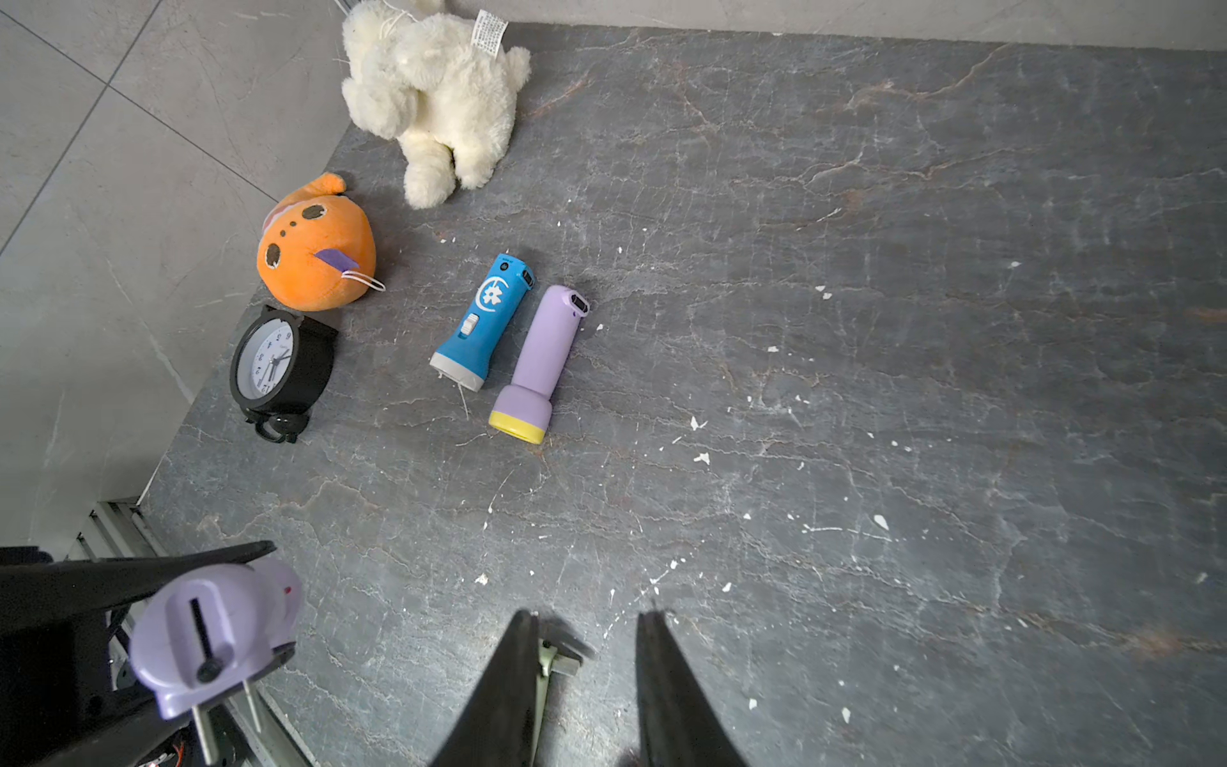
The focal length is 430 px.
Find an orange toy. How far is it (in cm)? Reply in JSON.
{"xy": [317, 243], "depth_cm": 40.3}
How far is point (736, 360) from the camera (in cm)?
31.7
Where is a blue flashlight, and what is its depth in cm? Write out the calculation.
Location: (462, 358)
Edges: (452, 379), (522, 261)
Size in the image = sqrt((522 - 452)**2 + (379 - 261)**2) = 137 px
True size ~ 11.3 cm
Distance from the camera = focal length * true size / size in the image = 430 * 11.3 / 137 = 35.5 cm
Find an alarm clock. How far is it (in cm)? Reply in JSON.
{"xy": [283, 353], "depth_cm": 45.4}
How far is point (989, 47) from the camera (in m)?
0.310
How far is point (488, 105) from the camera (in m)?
0.413
